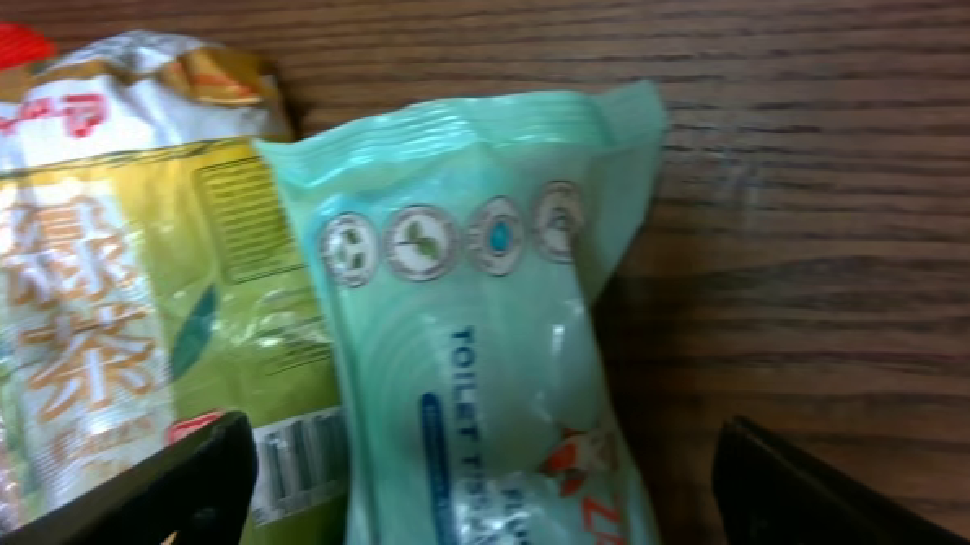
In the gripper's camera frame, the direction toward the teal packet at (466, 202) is up.
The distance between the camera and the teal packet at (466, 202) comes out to four inches.
